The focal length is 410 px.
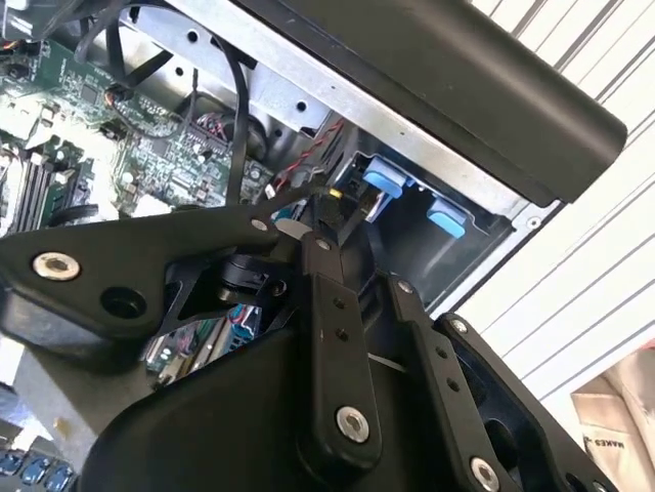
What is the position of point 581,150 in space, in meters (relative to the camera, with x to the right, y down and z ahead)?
(0.087, -0.033, 0.137)

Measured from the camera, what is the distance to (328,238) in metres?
0.12

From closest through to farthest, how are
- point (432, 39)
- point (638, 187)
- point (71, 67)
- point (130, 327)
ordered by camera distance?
1. point (130, 327)
2. point (432, 39)
3. point (71, 67)
4. point (638, 187)

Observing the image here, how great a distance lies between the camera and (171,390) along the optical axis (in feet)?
0.21

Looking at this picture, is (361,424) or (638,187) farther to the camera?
(638,187)

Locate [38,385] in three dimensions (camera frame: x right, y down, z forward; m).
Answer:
(-0.046, 0.022, 0.064)

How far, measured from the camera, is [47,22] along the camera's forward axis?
151 mm

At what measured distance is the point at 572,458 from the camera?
0.08 meters

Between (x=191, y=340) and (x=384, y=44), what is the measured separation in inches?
9.95

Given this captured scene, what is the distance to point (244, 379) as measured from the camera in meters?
0.07

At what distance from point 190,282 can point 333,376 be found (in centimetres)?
4.1

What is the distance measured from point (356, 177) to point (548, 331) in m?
0.32

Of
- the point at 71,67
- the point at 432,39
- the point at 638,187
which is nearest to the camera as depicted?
the point at 432,39

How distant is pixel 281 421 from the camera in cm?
6.8

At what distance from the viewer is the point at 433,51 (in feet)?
0.41

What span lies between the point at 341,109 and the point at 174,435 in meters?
0.11

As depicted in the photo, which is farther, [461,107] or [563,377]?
[563,377]

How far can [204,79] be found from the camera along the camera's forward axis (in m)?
0.29

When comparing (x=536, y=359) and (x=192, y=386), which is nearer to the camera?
(x=192, y=386)

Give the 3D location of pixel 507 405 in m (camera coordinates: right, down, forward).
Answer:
(0.043, 0.038, 0.095)

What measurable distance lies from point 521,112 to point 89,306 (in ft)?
0.44

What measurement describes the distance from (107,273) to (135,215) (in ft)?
0.94

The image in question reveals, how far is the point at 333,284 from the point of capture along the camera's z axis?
0.320 ft
